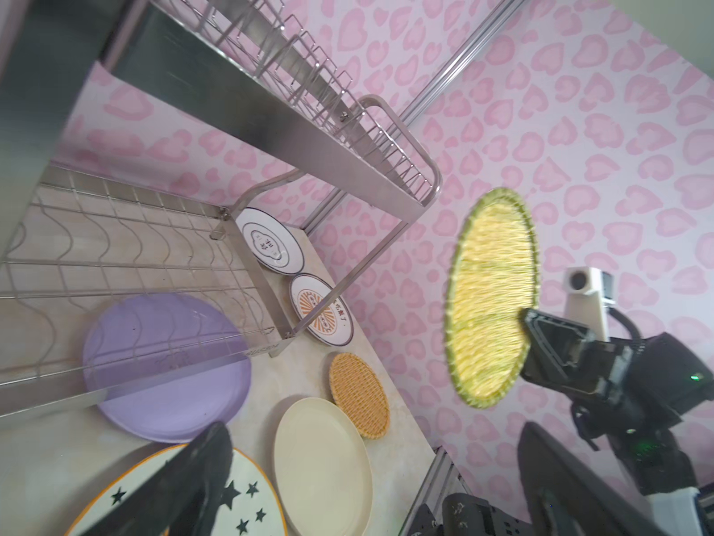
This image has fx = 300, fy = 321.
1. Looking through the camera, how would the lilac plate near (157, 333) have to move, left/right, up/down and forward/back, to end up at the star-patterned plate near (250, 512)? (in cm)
right 14 cm, down 19 cm, back 5 cm
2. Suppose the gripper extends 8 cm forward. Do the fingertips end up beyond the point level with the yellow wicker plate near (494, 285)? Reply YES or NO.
NO
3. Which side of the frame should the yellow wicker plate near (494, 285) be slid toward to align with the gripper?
left
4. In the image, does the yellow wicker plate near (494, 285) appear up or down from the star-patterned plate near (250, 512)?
up
